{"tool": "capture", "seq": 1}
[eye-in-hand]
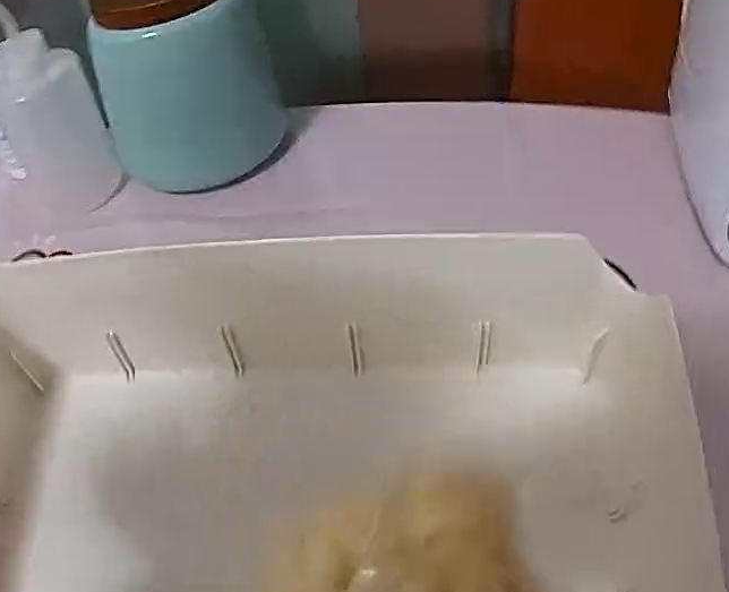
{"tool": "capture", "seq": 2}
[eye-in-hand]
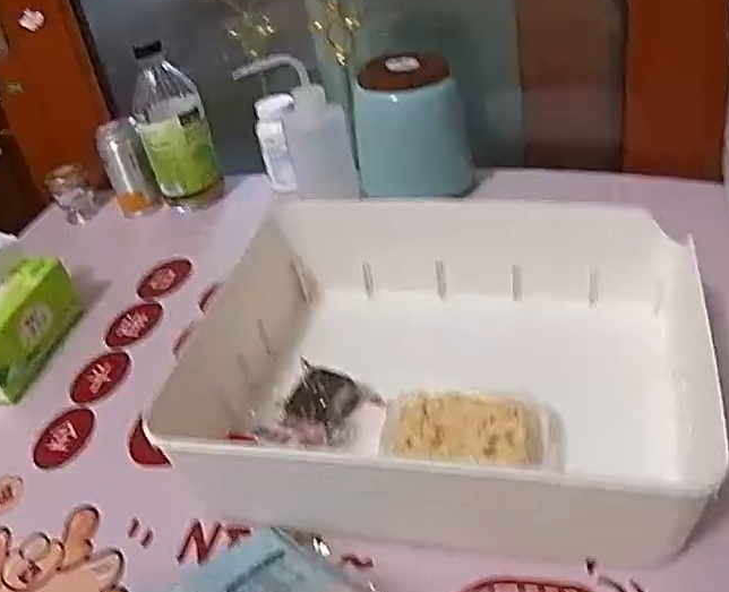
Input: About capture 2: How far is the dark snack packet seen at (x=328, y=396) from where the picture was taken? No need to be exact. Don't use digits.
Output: eighteen inches
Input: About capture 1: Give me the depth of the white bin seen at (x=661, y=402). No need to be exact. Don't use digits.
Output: nine inches
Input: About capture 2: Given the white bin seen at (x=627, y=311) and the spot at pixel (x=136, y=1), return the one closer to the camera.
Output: the white bin seen at (x=627, y=311)
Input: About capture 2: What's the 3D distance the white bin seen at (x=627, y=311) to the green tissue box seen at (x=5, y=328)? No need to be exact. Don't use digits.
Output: twenty inches
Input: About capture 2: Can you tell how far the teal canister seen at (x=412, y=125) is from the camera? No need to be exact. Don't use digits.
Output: twenty-four inches
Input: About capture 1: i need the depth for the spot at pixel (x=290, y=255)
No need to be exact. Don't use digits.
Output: eleven inches
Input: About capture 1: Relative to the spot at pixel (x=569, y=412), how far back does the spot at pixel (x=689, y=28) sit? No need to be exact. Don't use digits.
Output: two inches
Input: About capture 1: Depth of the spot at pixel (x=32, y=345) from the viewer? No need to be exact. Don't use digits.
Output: thirteen inches
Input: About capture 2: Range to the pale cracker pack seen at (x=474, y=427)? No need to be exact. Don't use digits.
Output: sixteen inches
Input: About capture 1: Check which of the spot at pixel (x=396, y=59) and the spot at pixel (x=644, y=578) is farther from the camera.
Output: the spot at pixel (x=396, y=59)
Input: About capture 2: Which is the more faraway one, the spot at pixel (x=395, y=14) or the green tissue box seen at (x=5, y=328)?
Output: the spot at pixel (x=395, y=14)
